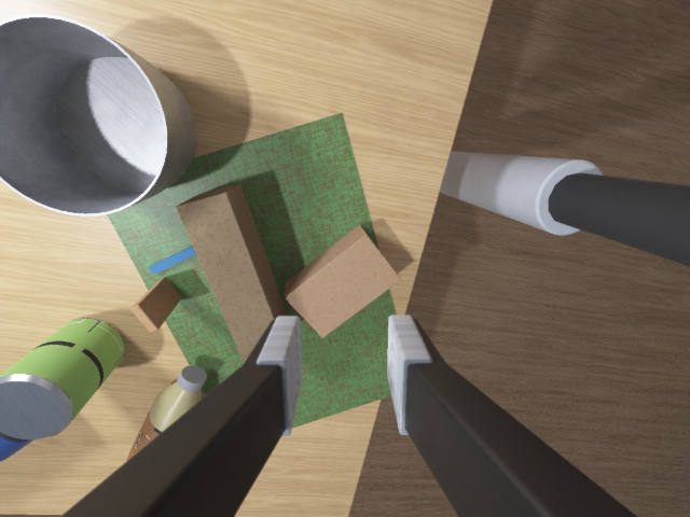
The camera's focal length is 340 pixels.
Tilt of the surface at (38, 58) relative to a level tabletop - 87°
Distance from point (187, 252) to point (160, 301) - 0.059 m
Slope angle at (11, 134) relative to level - 89°
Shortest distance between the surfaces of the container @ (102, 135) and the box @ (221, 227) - 0.019 m
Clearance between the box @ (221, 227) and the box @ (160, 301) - 0.064 m
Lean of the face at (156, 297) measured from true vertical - 0°
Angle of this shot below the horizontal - 70°
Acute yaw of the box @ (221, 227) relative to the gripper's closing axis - 76°
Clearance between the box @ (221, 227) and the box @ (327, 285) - 0.011 m
